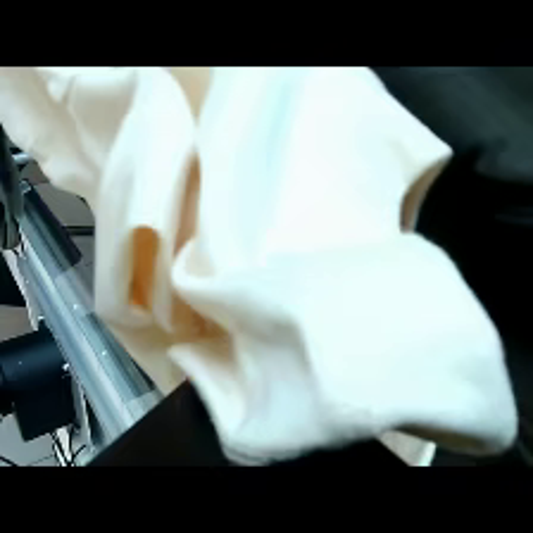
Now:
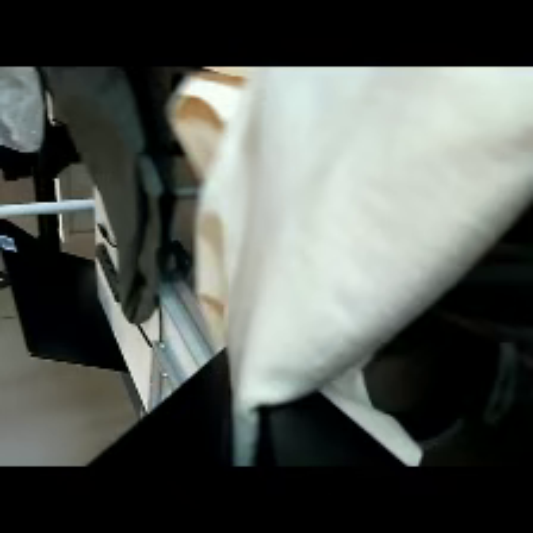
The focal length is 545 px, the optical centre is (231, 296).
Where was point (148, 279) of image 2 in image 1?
[3, 202]
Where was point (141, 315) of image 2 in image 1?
[11, 239]
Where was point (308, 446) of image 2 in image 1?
on the gripper
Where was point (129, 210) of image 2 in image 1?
out of view
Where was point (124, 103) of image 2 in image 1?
out of view
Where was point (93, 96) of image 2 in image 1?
out of view
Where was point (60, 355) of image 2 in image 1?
out of view
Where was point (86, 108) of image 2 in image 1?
out of view
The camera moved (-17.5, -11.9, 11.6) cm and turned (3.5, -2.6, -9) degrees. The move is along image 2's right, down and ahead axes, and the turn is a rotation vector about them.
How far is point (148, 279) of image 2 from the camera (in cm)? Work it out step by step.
Match in image 1: (3, 202)
Lens distortion: small
With the camera's turn undone = (3, 202) rotated by (-3.5, 2.6, 9) degrees = (48, 206)
Parallax in x = 48 − 148 = -100 px
Pixels from centre = 48 − 231 = -183 px
Depth = (focal length × move right − pixels from centre × move ahead) ÷ parallax = (545 × (-17.5) − (-183) × 11.6) ÷ (-100) = (-9537.5 − (-2122.8)) ÷ (-100) = -7414.7 ÷ (-100) = 74.1 cm
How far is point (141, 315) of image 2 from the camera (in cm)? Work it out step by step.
Match in image 1: (11, 239)
Lens distortion: small
With the camera's turn undone = (11, 239) rotated by (-3.5, 2.6, 9) degrees = (49, 242)
Parallax in x = 49 − 141 = -92 px
Pixels from centre = 49 − 231 = -182 px
Depth = (focal length × move right − pixels from centre × move ahead) ÷ parallax = (545 × (-17.5) − (-182) × 11.6) ÷ (-92) = (-9537.5 − (-2111.2)) ÷ (-92) = -7426.3 ÷ (-92) = 80.7 cm
